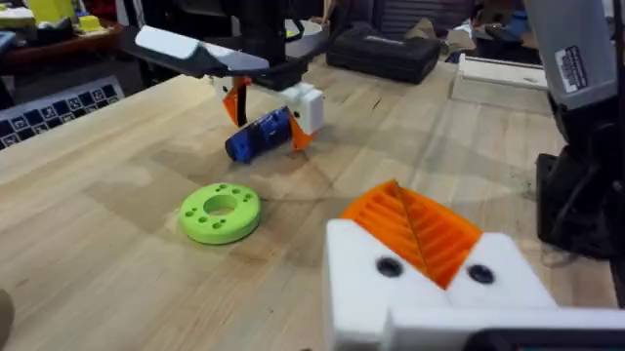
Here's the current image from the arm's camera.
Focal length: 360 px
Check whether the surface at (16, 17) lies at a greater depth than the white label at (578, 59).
Yes.
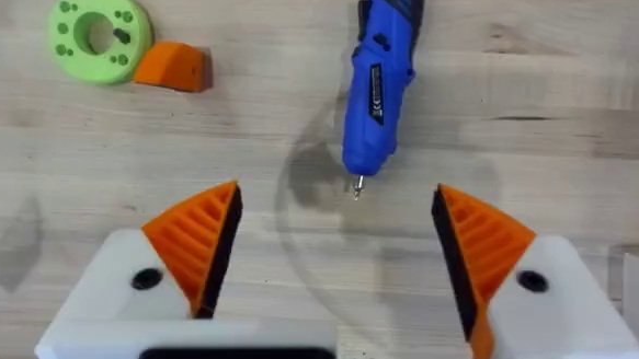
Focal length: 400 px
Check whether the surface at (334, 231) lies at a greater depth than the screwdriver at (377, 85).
Yes.
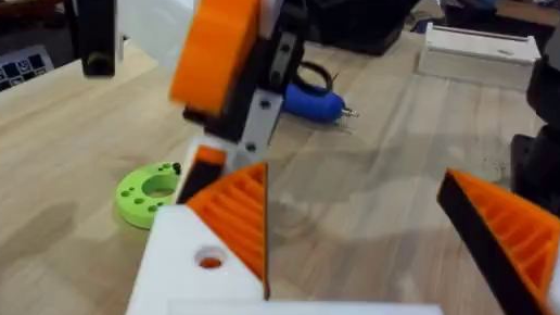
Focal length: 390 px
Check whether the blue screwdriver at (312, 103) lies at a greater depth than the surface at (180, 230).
Yes.
